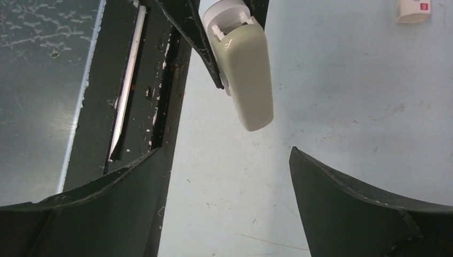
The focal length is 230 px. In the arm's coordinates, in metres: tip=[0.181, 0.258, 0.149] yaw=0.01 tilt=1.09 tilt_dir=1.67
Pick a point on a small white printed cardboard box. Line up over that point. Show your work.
Small white printed cardboard box: at (411, 12)
Where the gripper would land: (245, 163)
Error right in the picture ≈ 0.195 m
Error up in the picture ≈ 0.169 m
Picture right, in the arm's axes = (cos(yaw), sin(yaw)) = (cos(0.01), sin(0.01)) = (1.000, 0.010)
Picture up, in the arm's axes = (-sin(yaw), cos(yaw)) = (-0.010, 1.000)
Move = error right * picture right + error up * picture up = 0.195 * (1.000, 0.010) + 0.169 * (-0.010, 1.000) = (0.193, 0.171) m
New position = tip + move = (0.181, 0.258) + (0.193, 0.171) = (0.374, 0.429) m
Length of the move = sqrt(0.193^2 + 0.171^2) = 0.258 m
Lined up before the move (within 0.02 m)? 0.258 >= 0.02, so no
